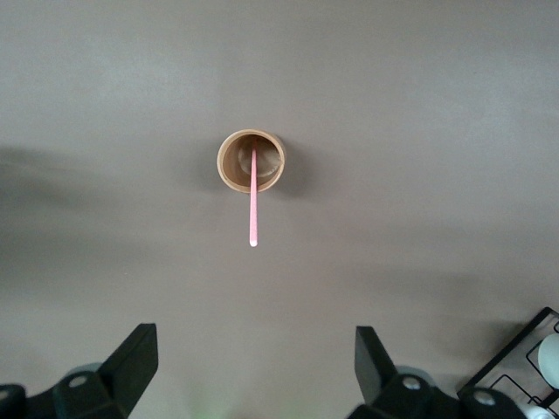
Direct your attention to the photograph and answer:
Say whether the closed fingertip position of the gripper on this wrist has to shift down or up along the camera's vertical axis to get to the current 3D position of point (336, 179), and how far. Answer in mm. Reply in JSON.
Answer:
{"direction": "up", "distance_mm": 110}

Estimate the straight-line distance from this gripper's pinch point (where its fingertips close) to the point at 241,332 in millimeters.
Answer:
476

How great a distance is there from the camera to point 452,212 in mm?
541

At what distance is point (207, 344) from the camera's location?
618 millimetres

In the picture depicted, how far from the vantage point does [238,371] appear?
2.057 feet

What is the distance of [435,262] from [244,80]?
42.6 cm

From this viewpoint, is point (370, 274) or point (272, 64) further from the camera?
point (370, 274)

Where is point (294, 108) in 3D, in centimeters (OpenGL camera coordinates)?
(2.0, 15.7, -52.0)

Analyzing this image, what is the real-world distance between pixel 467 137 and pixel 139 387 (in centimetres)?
54.5

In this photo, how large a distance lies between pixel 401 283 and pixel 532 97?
0.35m

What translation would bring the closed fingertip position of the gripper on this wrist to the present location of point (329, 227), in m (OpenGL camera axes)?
(0.090, 0.033, -0.394)

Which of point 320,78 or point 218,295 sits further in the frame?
point 218,295

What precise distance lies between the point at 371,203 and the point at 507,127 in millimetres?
231

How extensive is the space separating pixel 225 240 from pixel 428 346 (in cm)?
40.3

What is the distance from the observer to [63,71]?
0.53 m

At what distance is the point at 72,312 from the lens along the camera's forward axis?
2.026ft

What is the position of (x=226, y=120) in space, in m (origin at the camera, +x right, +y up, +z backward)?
(-0.086, 0.141, -0.529)

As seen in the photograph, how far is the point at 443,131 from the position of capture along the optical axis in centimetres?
51.5

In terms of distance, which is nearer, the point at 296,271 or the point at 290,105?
the point at 290,105

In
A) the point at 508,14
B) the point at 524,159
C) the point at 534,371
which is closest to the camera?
the point at 508,14

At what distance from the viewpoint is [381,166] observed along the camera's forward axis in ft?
1.74

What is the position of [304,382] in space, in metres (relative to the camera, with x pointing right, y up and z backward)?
(0.042, -0.320, -0.625)

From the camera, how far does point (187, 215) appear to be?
0.57 meters

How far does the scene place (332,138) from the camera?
52.6 cm

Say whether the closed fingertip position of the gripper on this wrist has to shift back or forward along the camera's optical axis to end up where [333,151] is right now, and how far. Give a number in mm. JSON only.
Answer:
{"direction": "forward", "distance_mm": 367}

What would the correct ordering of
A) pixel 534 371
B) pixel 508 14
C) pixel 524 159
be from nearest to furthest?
pixel 508 14
pixel 524 159
pixel 534 371

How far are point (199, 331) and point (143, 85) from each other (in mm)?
429
